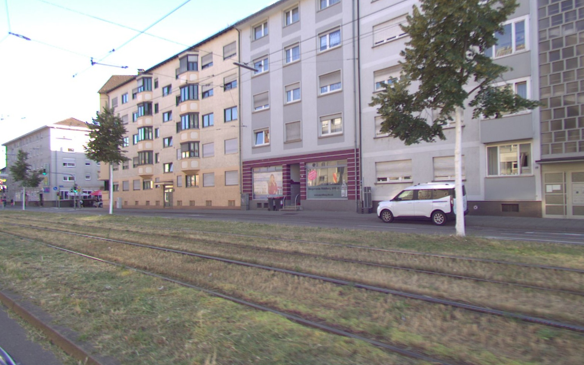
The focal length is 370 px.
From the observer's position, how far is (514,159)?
19.2 metres

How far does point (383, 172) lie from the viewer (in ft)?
73.1

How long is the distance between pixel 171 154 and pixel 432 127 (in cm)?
3473

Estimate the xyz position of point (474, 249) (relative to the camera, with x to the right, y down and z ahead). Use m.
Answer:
(4.05, 1.45, 8.01)

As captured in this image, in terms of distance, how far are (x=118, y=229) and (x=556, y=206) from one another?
63.4 ft

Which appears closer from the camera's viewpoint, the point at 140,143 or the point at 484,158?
the point at 484,158

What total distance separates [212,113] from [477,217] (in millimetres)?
25376

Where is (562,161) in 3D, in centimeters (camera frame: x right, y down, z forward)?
(1176, -87, 1553)

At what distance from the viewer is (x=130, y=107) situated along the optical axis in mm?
47952

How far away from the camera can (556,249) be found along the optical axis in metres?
8.02

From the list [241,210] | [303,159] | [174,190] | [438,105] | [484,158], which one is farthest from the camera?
[174,190]

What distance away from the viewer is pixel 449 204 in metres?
15.7

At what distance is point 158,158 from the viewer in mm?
42481

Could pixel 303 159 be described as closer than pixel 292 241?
No

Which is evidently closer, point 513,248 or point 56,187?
point 513,248

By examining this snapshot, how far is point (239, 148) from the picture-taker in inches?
1266

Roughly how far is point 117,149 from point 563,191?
26632mm

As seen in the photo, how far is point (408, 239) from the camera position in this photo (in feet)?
33.2

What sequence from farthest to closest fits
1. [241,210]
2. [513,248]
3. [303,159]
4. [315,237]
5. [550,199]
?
[241,210] → [303,159] → [550,199] → [315,237] → [513,248]

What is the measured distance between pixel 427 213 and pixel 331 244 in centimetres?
884

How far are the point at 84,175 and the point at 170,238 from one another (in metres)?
73.7

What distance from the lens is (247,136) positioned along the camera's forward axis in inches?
1238

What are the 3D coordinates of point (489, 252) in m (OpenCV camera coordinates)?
(4.18, 1.44, 7.64)
